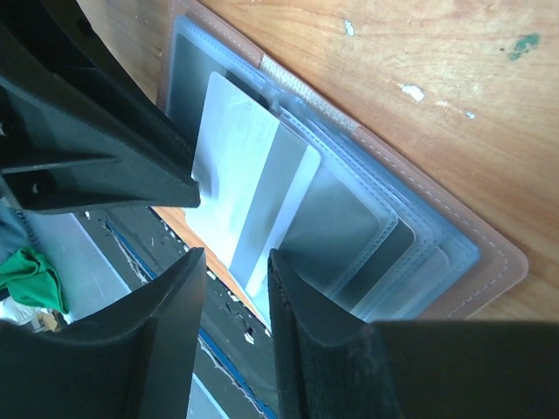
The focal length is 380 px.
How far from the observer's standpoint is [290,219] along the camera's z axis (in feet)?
0.454

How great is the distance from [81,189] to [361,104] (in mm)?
125

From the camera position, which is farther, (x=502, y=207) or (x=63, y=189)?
(x=63, y=189)

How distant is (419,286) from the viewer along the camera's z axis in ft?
0.366

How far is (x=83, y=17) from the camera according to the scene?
15.0 centimetres

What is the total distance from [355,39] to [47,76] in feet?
0.348

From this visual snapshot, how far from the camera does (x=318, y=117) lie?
0.399ft

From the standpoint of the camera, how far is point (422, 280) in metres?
0.110

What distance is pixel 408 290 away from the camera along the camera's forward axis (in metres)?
0.115

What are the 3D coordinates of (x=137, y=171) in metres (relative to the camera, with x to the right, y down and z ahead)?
(-0.058, -0.015, 0.149)

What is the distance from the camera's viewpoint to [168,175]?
0.148m

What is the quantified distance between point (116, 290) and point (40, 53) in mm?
284

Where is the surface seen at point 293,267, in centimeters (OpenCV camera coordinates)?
(0.5, 2.3, 14.7)

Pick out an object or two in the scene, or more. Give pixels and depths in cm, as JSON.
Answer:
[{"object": "pale credit card", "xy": [240, 166], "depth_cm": 14.5}]

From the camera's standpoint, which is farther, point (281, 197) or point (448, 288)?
point (281, 197)

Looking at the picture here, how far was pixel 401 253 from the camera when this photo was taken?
0.112 meters

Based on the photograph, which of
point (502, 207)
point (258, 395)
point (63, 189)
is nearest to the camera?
point (502, 207)

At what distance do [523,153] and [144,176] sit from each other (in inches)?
4.98
